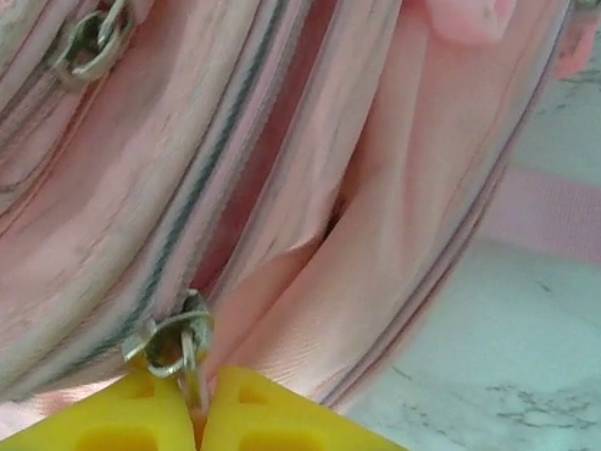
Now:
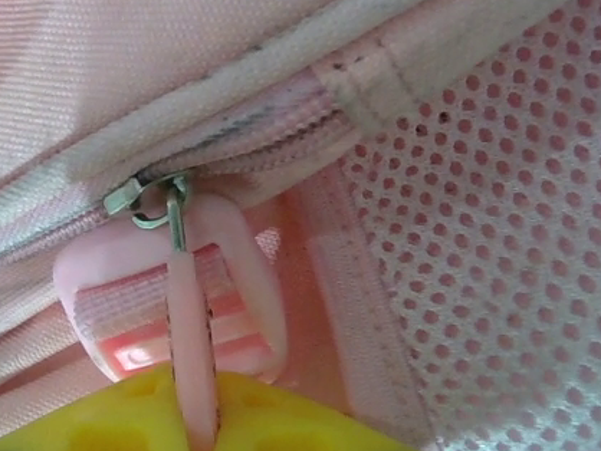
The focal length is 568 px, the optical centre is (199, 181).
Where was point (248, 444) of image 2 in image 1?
on the gripper
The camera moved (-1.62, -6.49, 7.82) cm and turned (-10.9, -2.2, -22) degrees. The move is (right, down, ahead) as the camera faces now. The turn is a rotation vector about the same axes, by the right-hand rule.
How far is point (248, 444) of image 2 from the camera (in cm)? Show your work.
Same point in image 1: it moves with the camera, so can't triangulate
Depth by eye: about 6.8 cm
